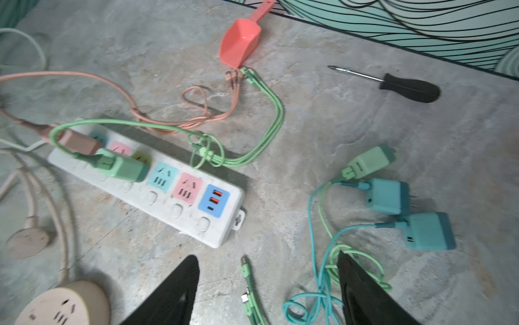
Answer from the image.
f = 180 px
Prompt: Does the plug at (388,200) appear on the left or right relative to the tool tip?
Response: Going by the photo, right.

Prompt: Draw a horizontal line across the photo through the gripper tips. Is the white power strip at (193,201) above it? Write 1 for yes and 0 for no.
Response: 1.

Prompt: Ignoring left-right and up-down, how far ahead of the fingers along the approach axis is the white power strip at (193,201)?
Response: 13.6 cm.

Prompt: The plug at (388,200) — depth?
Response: 23.6 cm from the camera.

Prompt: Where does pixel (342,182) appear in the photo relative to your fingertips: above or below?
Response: Pixel (342,182) appears above the fingertips in the photo.

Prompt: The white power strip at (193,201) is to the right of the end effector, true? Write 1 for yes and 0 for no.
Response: 0

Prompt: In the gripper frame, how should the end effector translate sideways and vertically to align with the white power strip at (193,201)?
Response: It's 9.6 cm to the left and 7.0 cm down in the gripper's frame.

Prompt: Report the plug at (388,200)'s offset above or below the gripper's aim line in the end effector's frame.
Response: The up/down move of the end effector in its own frame that lines it up with the plug at (388,200) is 6.2 cm down.

